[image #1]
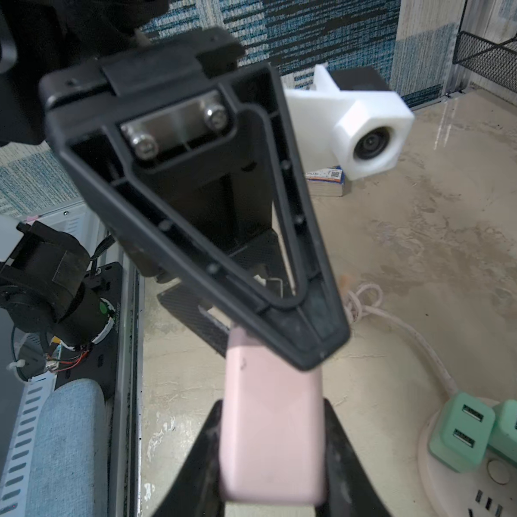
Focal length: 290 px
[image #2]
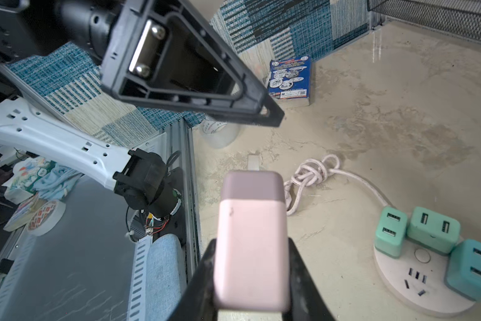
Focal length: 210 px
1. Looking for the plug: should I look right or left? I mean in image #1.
right
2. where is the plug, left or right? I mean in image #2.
right
